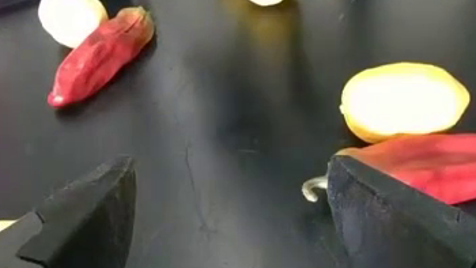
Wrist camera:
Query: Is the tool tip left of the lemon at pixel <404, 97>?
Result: Yes
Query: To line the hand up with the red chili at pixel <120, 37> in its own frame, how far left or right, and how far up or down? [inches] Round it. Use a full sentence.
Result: The alignment correction needed for the red chili at pixel <120, 37> in the gripper's own frame is 3 in left and 1 in down.
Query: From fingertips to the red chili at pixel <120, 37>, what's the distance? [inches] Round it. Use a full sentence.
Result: The gap between the jaw tips and the red chili at pixel <120, 37> is about 12 in.
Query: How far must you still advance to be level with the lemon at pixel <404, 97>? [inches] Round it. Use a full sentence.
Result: The forward offset of the lemon at pixel <404, 97> from the gripper's fingertips along the gripper's axis is 7 in.
